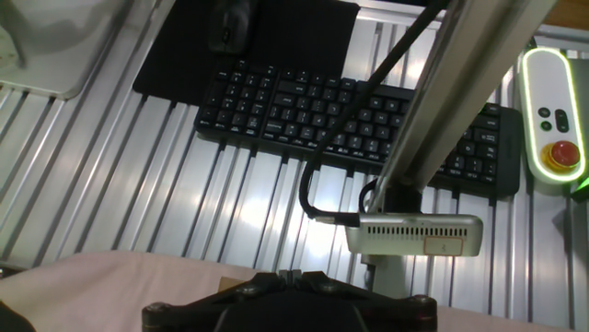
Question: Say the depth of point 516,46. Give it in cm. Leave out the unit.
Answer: 17.0

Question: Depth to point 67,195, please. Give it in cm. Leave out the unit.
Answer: 49.5

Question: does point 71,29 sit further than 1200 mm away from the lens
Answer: nope

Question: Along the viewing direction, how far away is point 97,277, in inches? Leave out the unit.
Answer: 17.4

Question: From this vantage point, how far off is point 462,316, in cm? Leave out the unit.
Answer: 41.7

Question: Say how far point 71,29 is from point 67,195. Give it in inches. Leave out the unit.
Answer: 9.6

